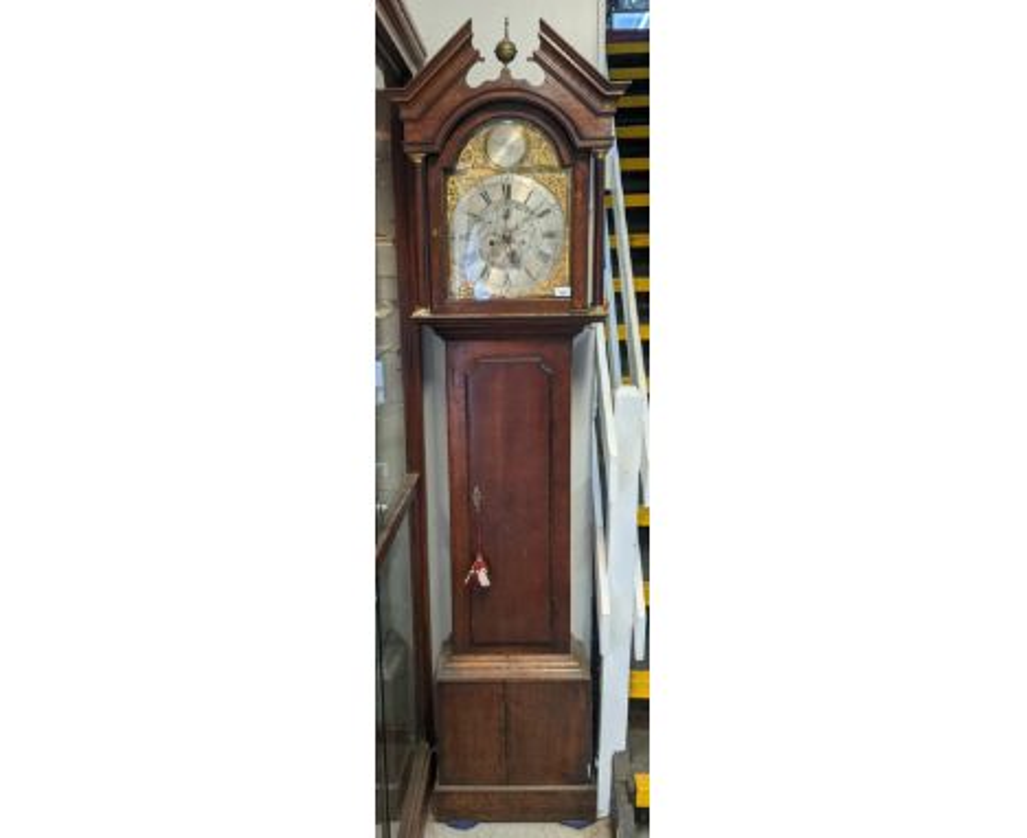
The depth of the plinth base at (514, 738) is three hundred fifty-nine centimetres.
The oak clock case at (512, 411) and the plinth base at (514, 738) sit about ninety-one centimetres from each other.
The camera depth at point (468, 582) is three hundred fifty-five centimetres.
The oak clock case is at a depth of three hundred forty-eight centimetres.
Point (501, 376) has a depth from the camera of three hundred forty-six centimetres.
Relative to the camera, point (435, 290) sits at a depth of three hundred thirty-four centimetres.
Point (543, 235) is at a depth of three hundred thirty-three centimetres.
